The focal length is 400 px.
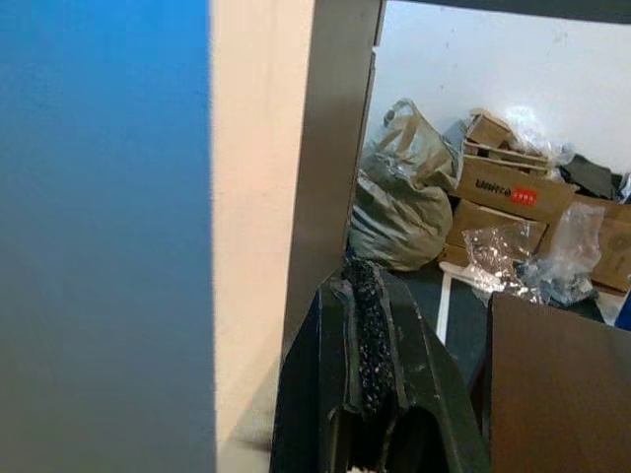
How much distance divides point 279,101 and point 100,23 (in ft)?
0.397

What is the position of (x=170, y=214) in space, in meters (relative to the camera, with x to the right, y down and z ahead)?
(-0.102, -0.012, 0.284)

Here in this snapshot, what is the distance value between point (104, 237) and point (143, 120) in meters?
0.113

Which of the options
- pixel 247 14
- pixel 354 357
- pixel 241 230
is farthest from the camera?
pixel 241 230

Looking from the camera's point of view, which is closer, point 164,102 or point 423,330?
point 423,330

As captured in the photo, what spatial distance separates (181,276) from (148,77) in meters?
0.145

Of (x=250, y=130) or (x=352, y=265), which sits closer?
(x=352, y=265)

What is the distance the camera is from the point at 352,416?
0.204 feet

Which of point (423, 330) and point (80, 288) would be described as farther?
point (80, 288)

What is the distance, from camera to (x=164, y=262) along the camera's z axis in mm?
307

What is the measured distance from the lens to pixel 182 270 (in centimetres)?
30.4

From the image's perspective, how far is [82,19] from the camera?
0.235 meters

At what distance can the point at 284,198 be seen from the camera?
0.358 metres

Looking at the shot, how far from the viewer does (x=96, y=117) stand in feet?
0.876

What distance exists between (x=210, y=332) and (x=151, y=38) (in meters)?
0.216

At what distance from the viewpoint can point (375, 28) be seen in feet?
2.261

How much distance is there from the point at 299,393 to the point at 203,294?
0.837ft

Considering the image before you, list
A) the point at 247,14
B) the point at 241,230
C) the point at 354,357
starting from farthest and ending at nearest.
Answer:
the point at 241,230 > the point at 247,14 > the point at 354,357

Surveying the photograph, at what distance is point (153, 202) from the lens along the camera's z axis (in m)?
0.283

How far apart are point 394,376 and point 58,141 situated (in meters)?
0.311

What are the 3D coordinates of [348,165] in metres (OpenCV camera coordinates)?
(0.068, -0.126, 0.751)

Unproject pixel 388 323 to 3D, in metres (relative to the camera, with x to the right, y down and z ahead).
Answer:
(0.014, 0.017, 0.075)

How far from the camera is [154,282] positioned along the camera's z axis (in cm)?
32.0
